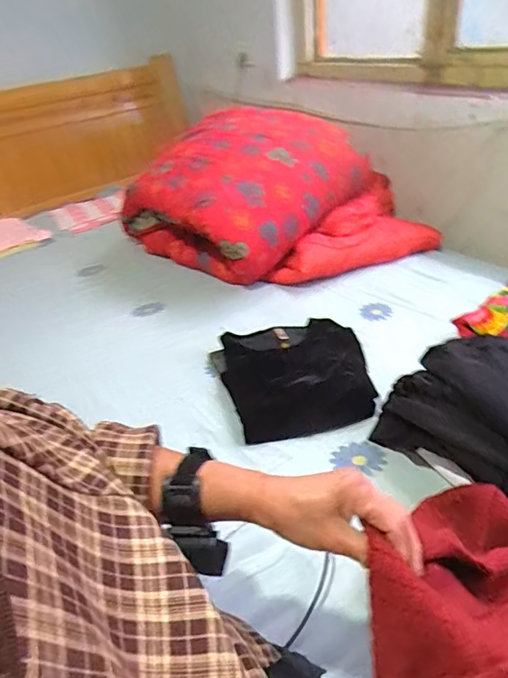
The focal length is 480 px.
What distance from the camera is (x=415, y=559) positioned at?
15.57 inches

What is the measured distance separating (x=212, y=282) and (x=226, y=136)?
45.8 centimetres

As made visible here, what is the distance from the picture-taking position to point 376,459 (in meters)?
0.798

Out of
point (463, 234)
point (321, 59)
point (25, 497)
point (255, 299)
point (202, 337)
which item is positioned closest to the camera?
point (25, 497)

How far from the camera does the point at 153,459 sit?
0.416 meters

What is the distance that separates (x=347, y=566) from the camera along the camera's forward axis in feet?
2.126

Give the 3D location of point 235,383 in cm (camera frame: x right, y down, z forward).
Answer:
(-3.7, 8.9, 96.8)

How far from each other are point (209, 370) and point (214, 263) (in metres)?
0.386

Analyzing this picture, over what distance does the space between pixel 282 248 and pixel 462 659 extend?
103.9 centimetres

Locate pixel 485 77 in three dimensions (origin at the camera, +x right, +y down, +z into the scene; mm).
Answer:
(668, -753, 1390)

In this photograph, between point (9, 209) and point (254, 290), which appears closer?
point (254, 290)

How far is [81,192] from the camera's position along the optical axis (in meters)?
2.190

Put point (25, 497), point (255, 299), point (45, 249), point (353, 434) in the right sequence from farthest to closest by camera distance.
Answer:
point (45, 249)
point (255, 299)
point (353, 434)
point (25, 497)

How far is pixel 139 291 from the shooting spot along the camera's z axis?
60.53 inches

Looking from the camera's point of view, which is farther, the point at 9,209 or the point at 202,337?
the point at 9,209

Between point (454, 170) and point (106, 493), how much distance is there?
1.423 meters

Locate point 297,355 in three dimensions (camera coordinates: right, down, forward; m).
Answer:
(0.091, 0.034, 1.005)

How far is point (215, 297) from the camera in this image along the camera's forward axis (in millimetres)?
1289

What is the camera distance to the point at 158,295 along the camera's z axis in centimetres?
136.9

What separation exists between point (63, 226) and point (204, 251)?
849mm

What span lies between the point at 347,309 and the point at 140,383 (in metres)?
0.527

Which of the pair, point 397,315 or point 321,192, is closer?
point 397,315

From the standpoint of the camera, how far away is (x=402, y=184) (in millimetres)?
1557
